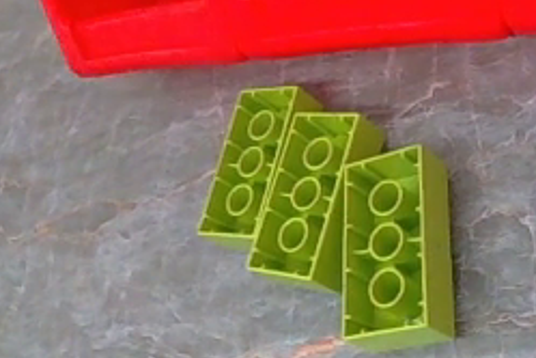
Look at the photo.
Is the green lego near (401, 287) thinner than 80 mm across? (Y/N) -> Y
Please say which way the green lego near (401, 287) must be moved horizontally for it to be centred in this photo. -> Left
